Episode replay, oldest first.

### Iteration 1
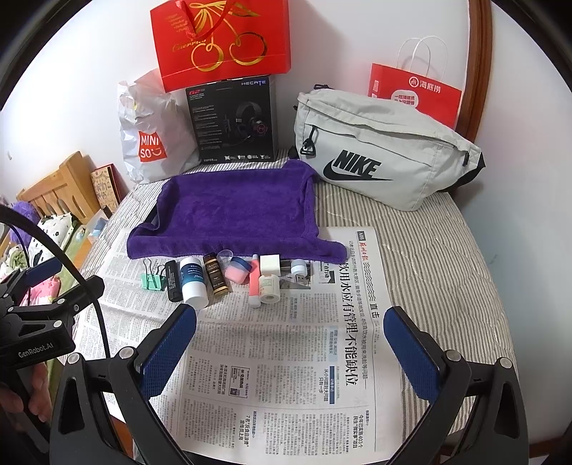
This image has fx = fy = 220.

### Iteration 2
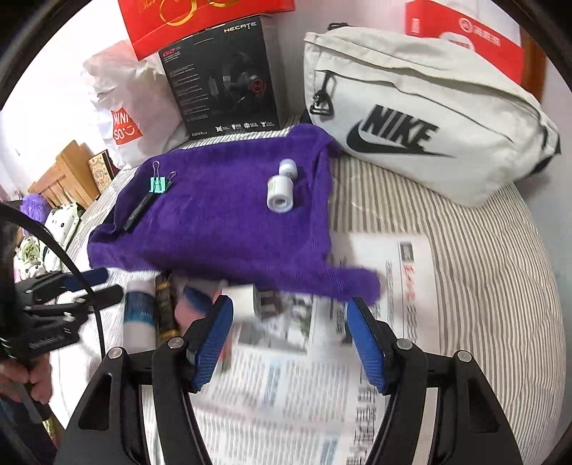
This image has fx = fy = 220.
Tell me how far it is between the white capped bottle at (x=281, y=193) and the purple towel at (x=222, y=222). Approx. 8.0 centimetres
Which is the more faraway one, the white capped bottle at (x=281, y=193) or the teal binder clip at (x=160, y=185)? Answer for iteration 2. The teal binder clip
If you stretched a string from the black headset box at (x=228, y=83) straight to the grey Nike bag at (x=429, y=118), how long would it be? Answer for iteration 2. Approx. 32.8 centimetres
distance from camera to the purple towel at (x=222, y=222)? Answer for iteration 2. Approx. 25.2 centimetres
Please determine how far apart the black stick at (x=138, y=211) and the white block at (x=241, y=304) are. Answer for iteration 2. Approx. 24.9 centimetres
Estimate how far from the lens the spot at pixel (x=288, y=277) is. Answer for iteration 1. Approx. 32.7 centimetres
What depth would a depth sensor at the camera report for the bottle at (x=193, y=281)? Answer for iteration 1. Approx. 28.4 centimetres
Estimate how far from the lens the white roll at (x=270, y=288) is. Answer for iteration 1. Approx. 28.3 centimetres
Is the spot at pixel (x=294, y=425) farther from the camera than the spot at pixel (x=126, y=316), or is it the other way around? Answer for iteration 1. The spot at pixel (x=126, y=316)
